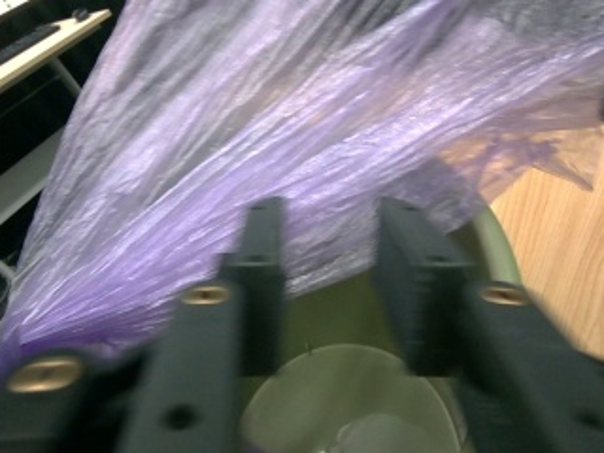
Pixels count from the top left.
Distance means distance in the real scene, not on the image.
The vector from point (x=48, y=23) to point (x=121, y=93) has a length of 76.8 in.
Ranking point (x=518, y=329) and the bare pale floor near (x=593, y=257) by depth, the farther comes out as the bare pale floor near (x=593, y=257).
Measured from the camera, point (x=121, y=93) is 5.6 in away.
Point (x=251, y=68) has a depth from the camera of 5.4 in.
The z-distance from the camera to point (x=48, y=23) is 64.7 in.
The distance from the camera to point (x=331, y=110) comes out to 5.0 in.
